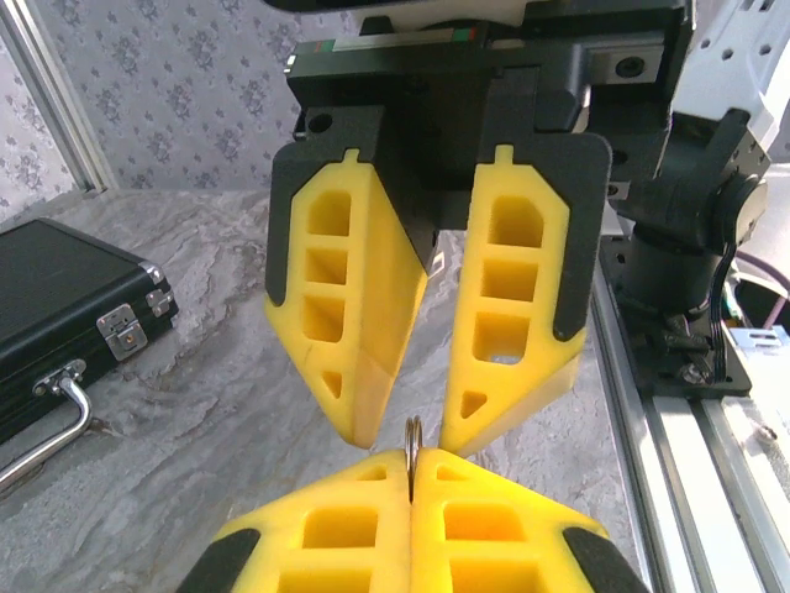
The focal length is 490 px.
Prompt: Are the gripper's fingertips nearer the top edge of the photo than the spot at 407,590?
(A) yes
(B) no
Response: A

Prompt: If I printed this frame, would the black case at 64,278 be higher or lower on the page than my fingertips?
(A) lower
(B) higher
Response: B

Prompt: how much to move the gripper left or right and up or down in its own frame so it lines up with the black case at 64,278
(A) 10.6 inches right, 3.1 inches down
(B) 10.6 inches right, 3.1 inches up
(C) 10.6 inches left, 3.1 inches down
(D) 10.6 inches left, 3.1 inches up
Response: C

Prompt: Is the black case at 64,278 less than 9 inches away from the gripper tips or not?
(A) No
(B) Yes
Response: A

